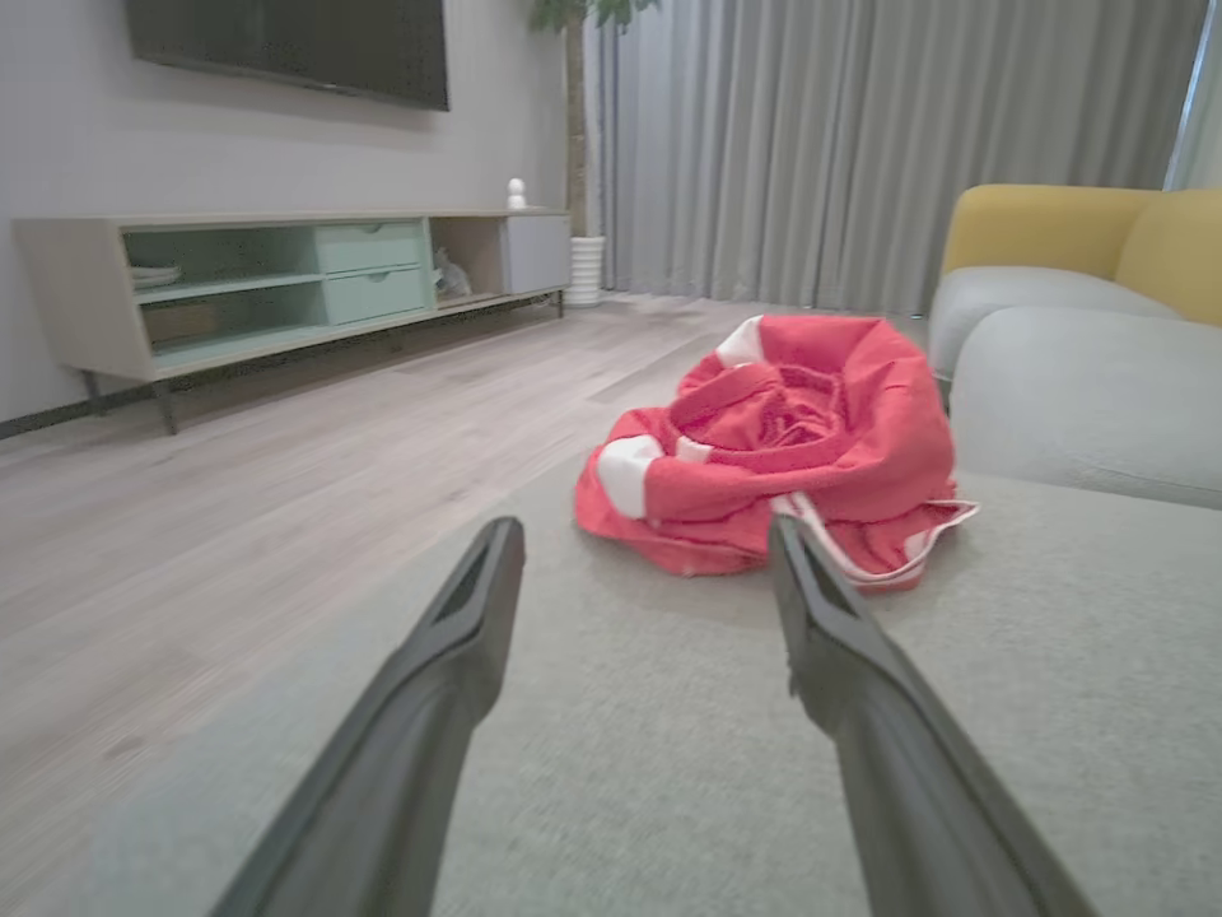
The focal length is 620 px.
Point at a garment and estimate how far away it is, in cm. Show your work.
Position in the image: (775, 440)
Opposite edges: (610, 432), (953, 461)
Size in pixels = √((953 - 610)² + (461 - 432)²) = 344 px
Real size ≈ 19.0 cm
Distance = focal length × real size / size in pixels = 620 × 19.0 / 344 = 34.2 cm
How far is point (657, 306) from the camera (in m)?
3.424
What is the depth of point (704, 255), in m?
3.724
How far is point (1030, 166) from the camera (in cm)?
299.5
